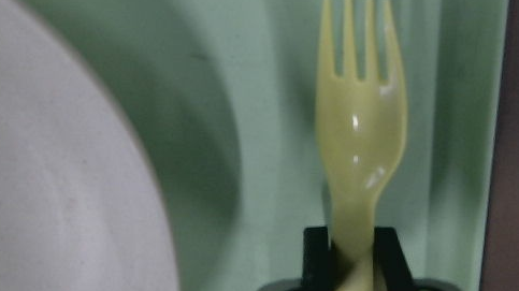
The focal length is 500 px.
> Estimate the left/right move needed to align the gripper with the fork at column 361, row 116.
0.2 centimetres right.
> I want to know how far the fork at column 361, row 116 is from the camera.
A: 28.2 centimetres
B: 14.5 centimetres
B: 14.5 centimetres
